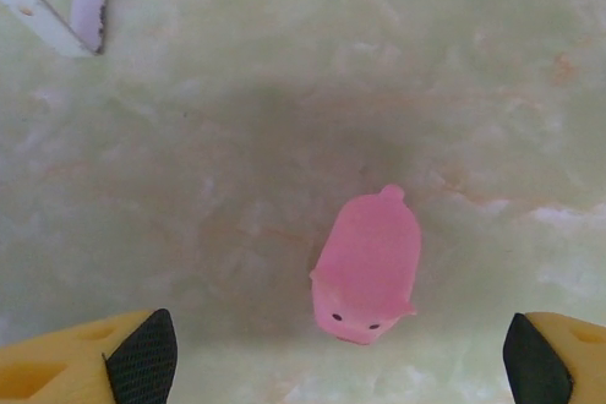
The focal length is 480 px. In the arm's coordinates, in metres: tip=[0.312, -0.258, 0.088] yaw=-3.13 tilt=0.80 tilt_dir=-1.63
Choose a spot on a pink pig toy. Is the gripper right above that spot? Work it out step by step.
Pink pig toy: at (362, 277)
Spot straight below the gripper: (330, 302)
Offset right in the picture: about 0.009 m
Offset up in the picture: about 0.008 m
Picture right, in the arm's axes = (cos(yaw), sin(yaw)) = (cos(-3.13), sin(-3.13)) = (-1.000, -0.012)
Picture up, in the arm's axes = (-sin(yaw), cos(yaw)) = (0.012, -1.000)
Move = offset right * picture right + offset up * picture up = 0.009 * (-1.000, -0.012) + 0.008 * (0.012, -1.000) = (-0.009, -0.008) m
New position = tip + move = (0.312, -0.258) + (-0.009, -0.008) = (0.303, -0.266) m
Length of the move = sqrt((-0.009)^2 + (-0.008)^2) = 0.012 m
Lined up (within 0.02 m)? 0.012 < 0.02, so yes
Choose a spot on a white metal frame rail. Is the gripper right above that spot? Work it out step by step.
White metal frame rail: at (76, 39)
Spot straight below the gripper: (330, 302)
Offset right in the picture: about -0.088 m
Offset up in the picture: about 0.084 m
Picture right, in the arm's axes = (cos(yaw), sin(yaw)) = (cos(-3.13), sin(-3.13)) = (-1.000, -0.012)
Picture up, in the arm's axes = (-sin(yaw), cos(yaw)) = (0.012, -1.000)
Move = offset right * picture right + offset up * picture up = -0.088 * (-1.000, -0.012) + 0.084 * (0.012, -1.000) = (0.089, -0.083) m
New position = tip + move = (0.312, -0.258) + (0.089, -0.083) = (0.401, -0.341) m
Length of the move = sqrt(0.089^2 + (-0.083)^2) = 0.122 m
Lined up (within 0.02 m)? 0.122 >= 0.02, so no
